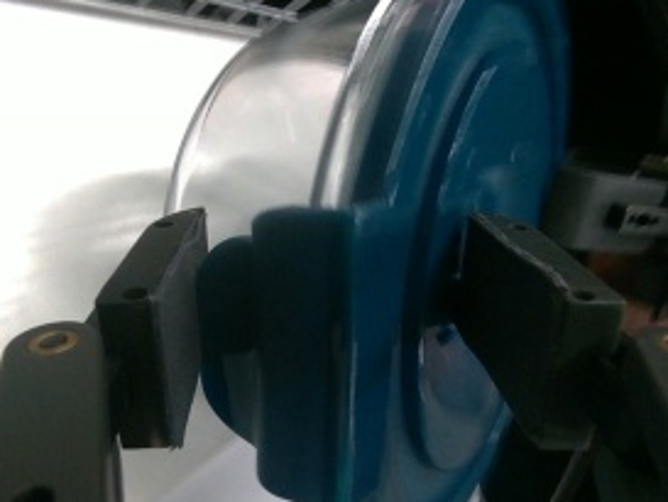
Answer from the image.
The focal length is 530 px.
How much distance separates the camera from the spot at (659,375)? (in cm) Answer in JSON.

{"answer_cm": 6.7}

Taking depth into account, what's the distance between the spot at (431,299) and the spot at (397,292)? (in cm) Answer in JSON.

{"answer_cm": 1.8}

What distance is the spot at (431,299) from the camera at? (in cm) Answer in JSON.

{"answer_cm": 11.6}

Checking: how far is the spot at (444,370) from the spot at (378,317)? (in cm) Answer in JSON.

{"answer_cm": 5.0}

